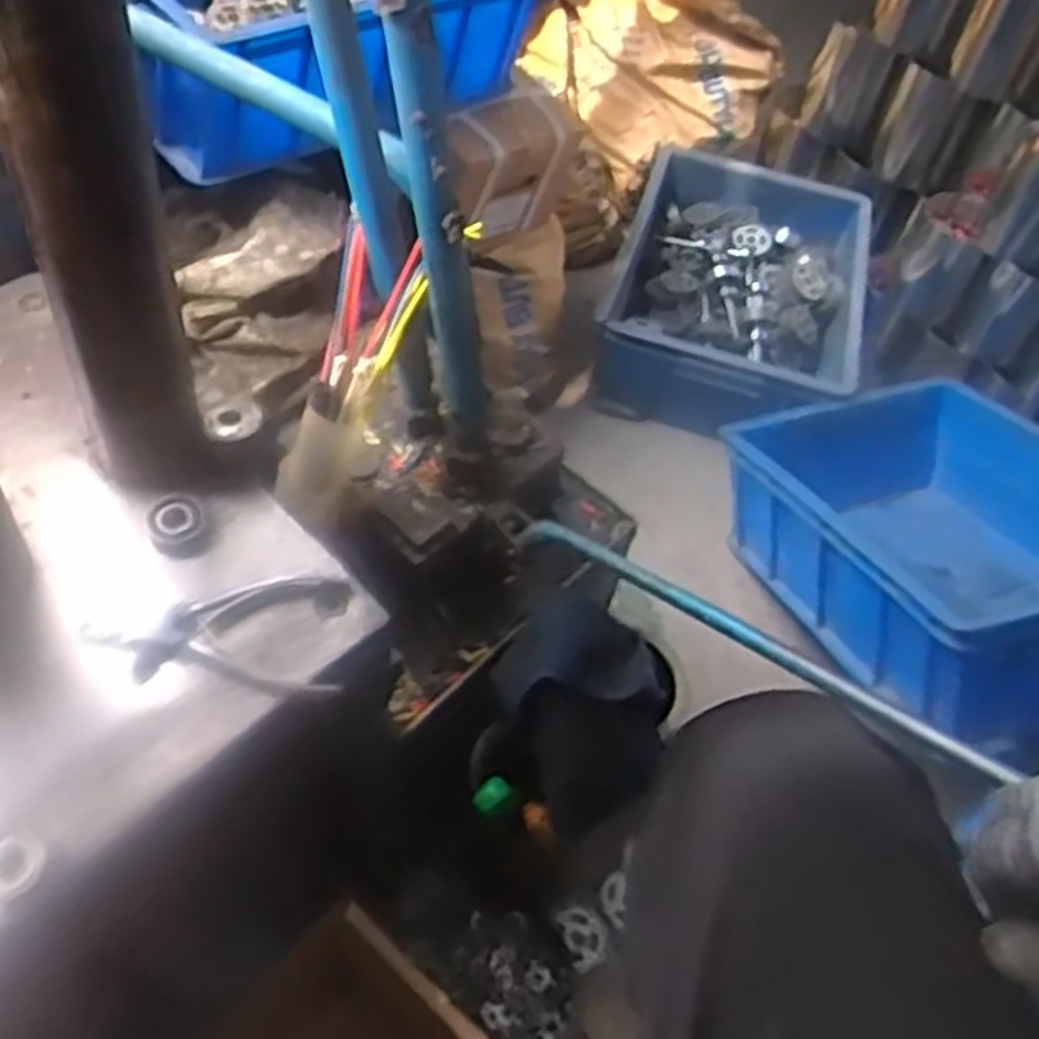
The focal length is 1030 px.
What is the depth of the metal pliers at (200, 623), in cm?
54.9
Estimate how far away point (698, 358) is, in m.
1.262
